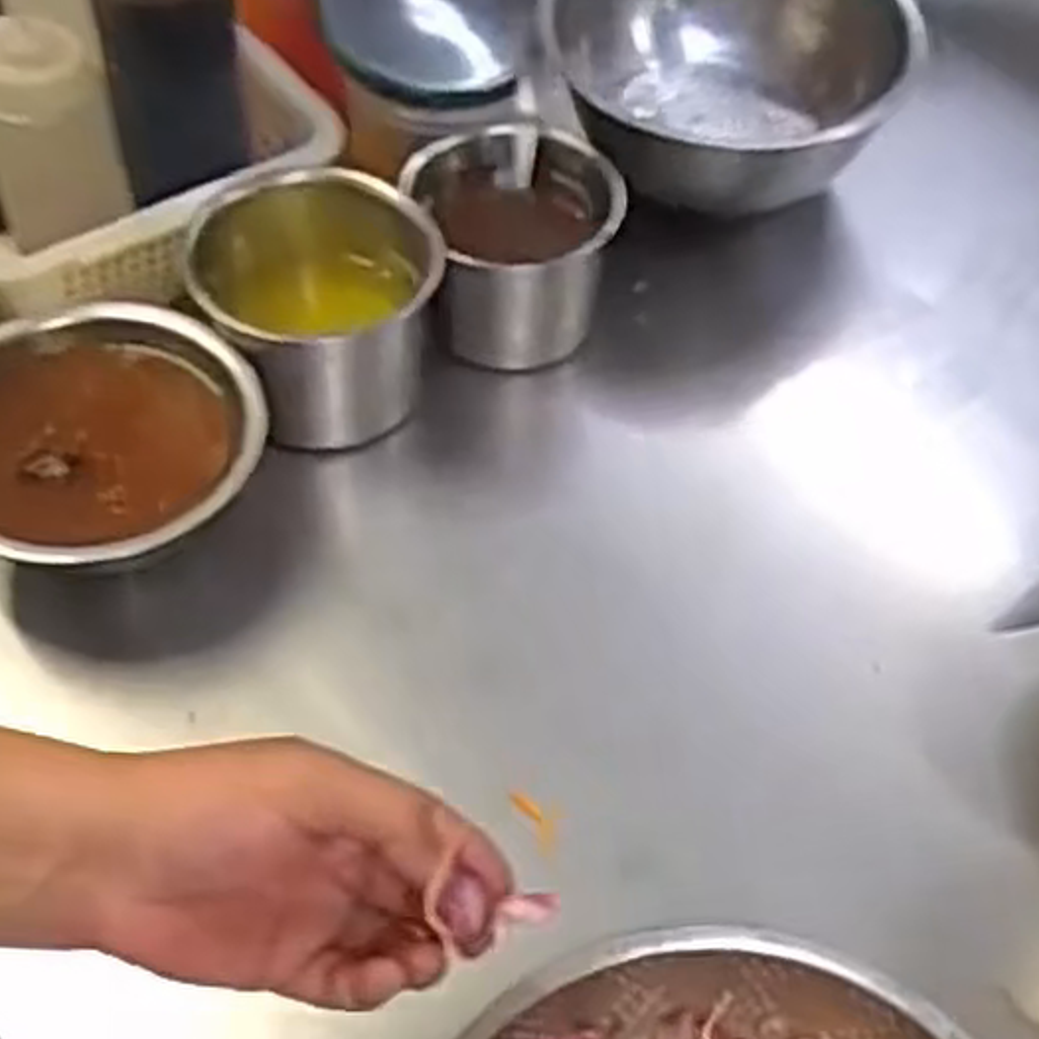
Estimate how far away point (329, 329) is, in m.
0.750
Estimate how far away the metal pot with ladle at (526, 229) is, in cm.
85.3
